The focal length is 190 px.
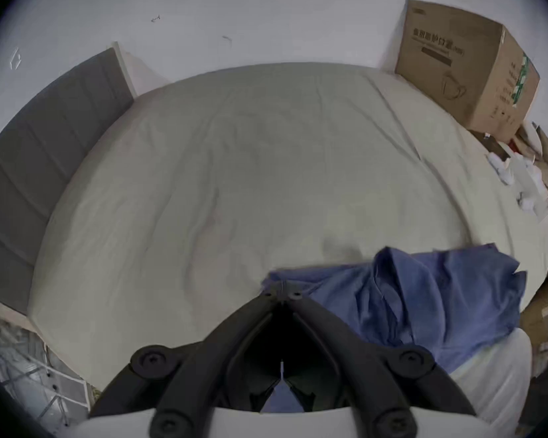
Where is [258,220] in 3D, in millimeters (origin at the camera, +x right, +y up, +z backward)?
(-20, -2, -252)

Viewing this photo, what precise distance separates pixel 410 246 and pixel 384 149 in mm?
207

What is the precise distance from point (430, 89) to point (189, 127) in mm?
1001

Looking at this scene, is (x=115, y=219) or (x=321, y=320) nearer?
(x=321, y=320)

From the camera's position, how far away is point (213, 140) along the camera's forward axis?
35.8 cm

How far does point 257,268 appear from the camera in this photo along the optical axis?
217 mm

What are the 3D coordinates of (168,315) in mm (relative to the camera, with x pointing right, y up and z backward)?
(-128, -119, -190)

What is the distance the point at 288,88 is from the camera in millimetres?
487

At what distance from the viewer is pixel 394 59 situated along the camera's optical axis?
2.160 ft

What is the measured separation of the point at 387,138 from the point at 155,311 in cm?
51.5

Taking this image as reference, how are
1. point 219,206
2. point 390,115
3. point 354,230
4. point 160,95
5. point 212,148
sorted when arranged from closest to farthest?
1. point 354,230
2. point 219,206
3. point 212,148
4. point 390,115
5. point 160,95

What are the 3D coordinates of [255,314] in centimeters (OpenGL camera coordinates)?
(-0.9, -4.4, -8.0)

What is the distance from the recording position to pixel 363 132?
1.149 feet

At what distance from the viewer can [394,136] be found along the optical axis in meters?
0.340

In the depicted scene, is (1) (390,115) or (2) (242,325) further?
(1) (390,115)

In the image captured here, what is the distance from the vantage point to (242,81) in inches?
22.09

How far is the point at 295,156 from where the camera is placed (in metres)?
0.315

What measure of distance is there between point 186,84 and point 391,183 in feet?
2.849

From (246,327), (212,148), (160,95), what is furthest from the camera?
(160,95)

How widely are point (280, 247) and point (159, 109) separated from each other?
64.3 centimetres

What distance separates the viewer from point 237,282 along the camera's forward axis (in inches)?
8.28

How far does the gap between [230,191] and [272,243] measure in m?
0.110

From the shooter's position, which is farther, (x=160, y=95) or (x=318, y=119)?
(x=160, y=95)
